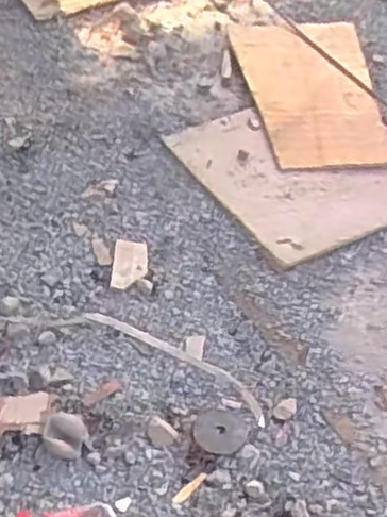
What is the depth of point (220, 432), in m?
0.94
